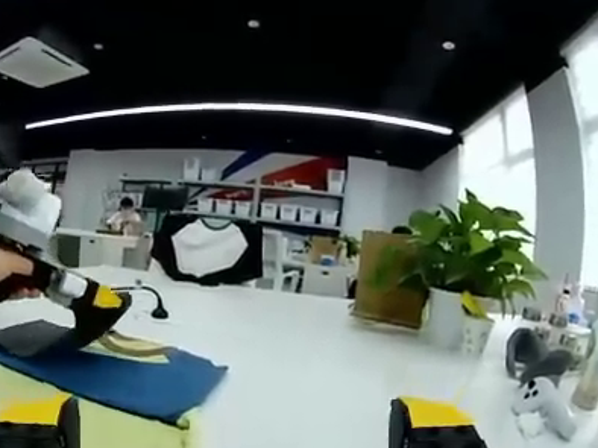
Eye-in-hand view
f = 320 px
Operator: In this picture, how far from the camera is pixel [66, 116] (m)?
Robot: About 3.725 meters.
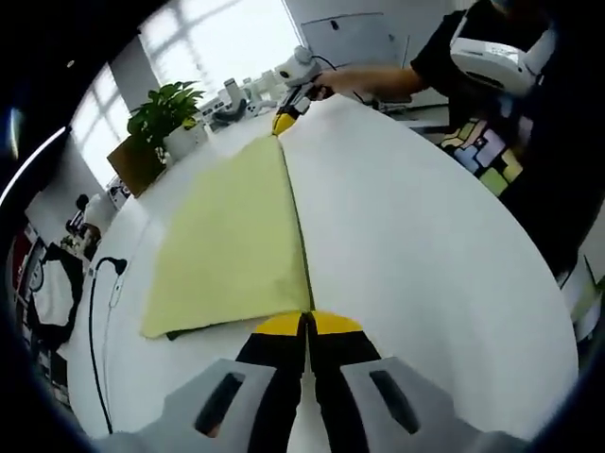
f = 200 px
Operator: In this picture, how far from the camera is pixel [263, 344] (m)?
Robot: About 0.072 meters.
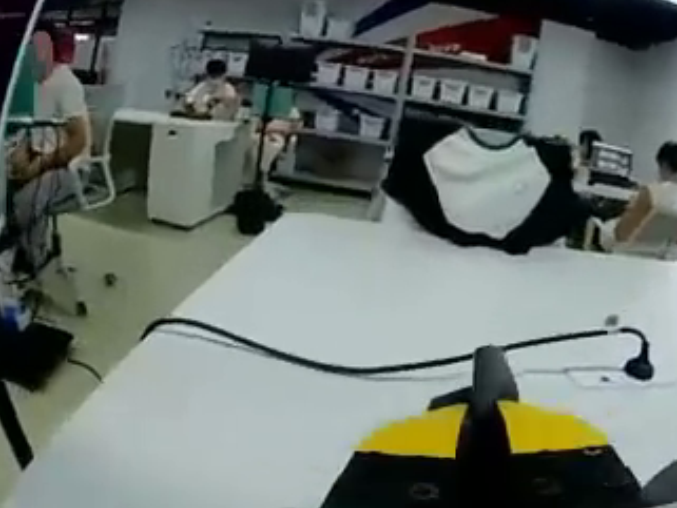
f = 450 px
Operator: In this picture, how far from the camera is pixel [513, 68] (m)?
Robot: About 4.362 meters.
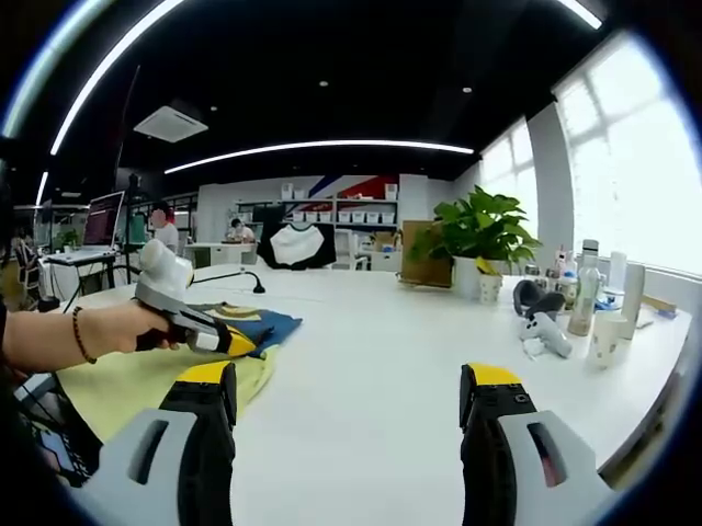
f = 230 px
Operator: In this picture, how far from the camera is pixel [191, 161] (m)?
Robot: About 3.857 meters.
